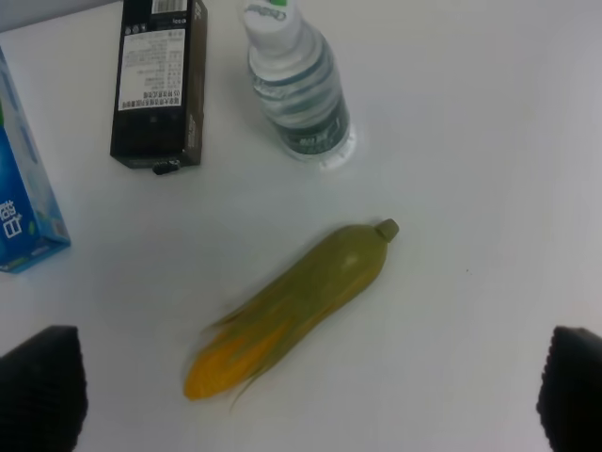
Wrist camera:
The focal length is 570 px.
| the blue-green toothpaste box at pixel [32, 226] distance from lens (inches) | 18.1 |
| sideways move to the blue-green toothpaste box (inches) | left: 8.2 |
